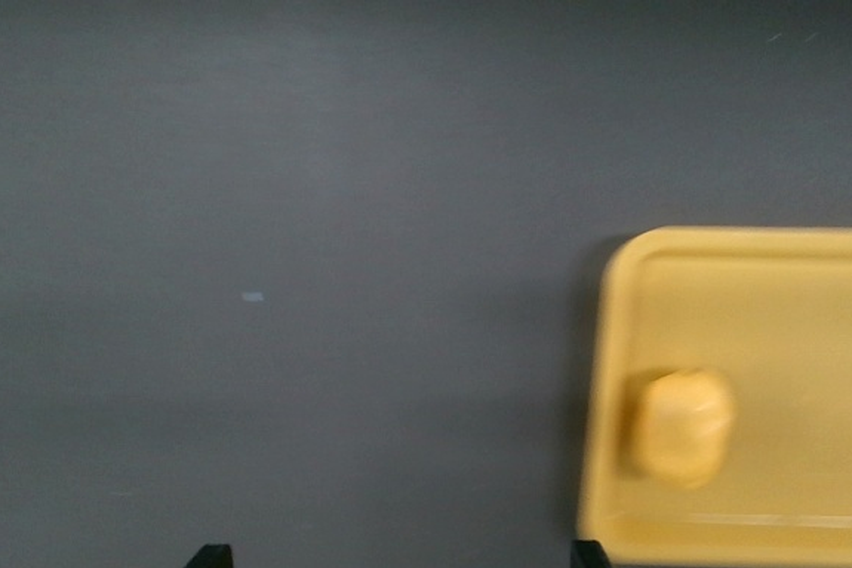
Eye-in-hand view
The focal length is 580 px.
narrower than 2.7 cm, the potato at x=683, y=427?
No
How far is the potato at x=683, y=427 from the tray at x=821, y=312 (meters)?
About 0.139 m
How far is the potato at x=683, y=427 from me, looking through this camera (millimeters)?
About 401 mm
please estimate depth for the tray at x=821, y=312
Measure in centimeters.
About 41.9 cm
